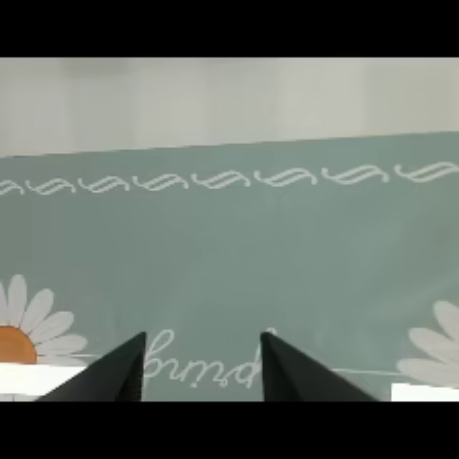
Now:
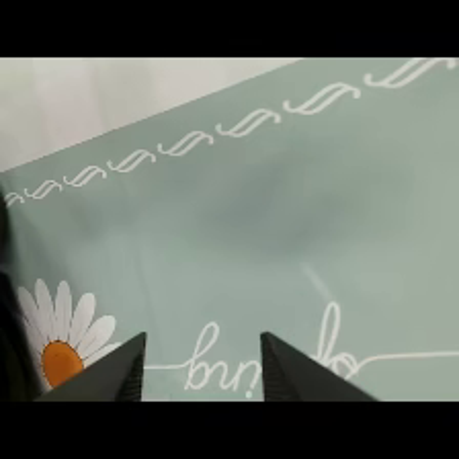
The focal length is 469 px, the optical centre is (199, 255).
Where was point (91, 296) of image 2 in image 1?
[49, 292]
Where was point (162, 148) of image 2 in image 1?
[137, 181]
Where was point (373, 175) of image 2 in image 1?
[316, 243]
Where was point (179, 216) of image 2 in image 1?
[147, 241]
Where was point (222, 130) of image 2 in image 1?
[197, 179]
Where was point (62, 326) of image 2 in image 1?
[14, 314]
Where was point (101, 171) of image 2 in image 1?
[70, 185]
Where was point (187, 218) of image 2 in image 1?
[155, 244]
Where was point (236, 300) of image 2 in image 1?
[191, 315]
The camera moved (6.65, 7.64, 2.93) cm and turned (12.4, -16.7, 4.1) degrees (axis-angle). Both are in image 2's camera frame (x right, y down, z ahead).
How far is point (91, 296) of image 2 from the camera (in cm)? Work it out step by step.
Match in image 1: (49, 292)
Lens distortion: small
With the camera's turn undone = (49, 292) rotated by (-12.4, 16.7, -4.1) degrees = (194, 400)
Parallax in y = 400 − 296 = 104 px
Pixels from centre = 400 − 255 = 145 px
Depth = (focal length × move down − pixels from centre × move ahead) ÷ parallax = (469 × 7.64 − 145 × 2.93) ÷ 104 = (3583.16 − 424.85) ÷ 104 = 3158.31 ÷ 104 = 30.4 cm
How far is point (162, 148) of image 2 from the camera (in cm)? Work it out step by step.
Match in image 1: (137, 181)
Lens distortion: small
With the camera's turn undone = (137, 181) rotated by (-12.4, 16.7, -4.1) degrees = (274, 283)
Parallax in y = 283 − 148 = 135 px
Pixels from centre = 283 − 255 = 28 px
Depth = (focal length × move down − pixels from centre × move ahead) ÷ parallax = (469 × 7.64 − 28 × 2.93) ÷ 135 = (3583.16 − 82.04) ÷ 135 = 3501.12 ÷ 135 = 25.9 cm
